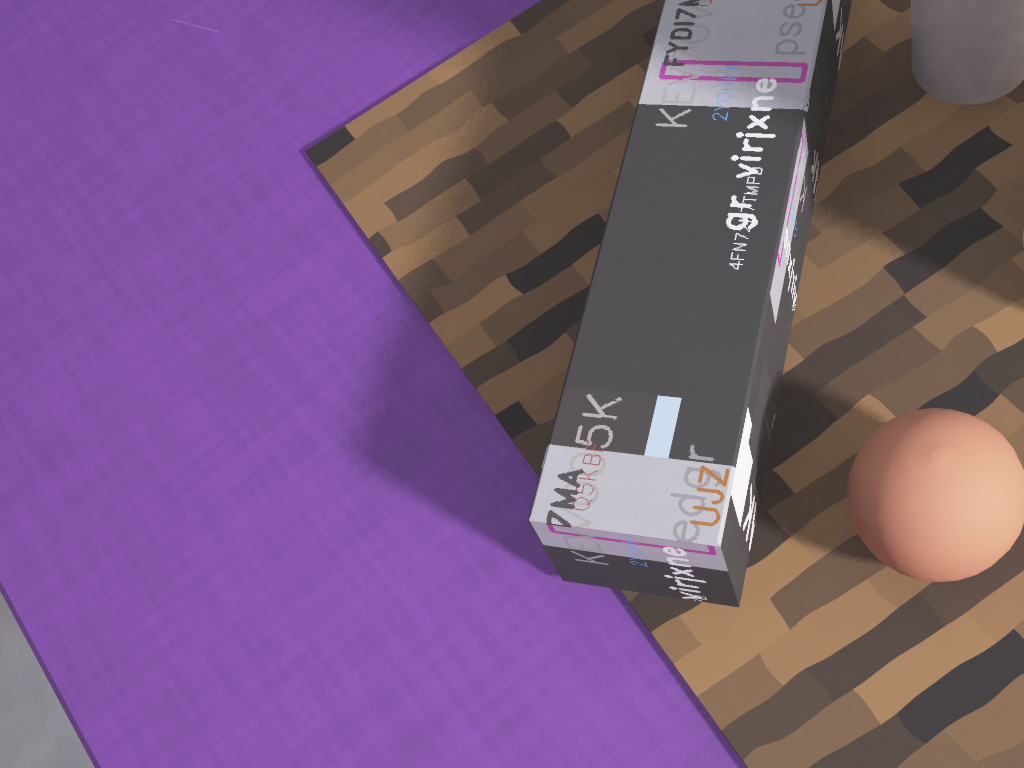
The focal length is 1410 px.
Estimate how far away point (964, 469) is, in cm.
30.6
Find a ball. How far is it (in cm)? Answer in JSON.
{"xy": [937, 494], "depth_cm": 30.6}
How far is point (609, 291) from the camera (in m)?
0.351
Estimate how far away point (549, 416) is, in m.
0.384
